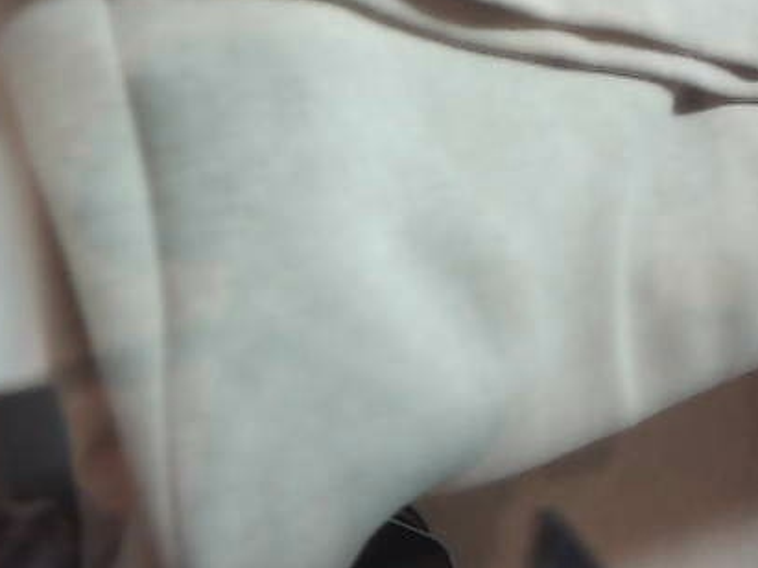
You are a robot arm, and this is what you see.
1. Where's the cloth at pixel (478,107) relative to the claw, left or right?
Right.
2. How far ahead of the fingertips, along the gripper's axis, is the cloth at pixel (478,107)? Report lengths in inches.
Approximately 2 in.
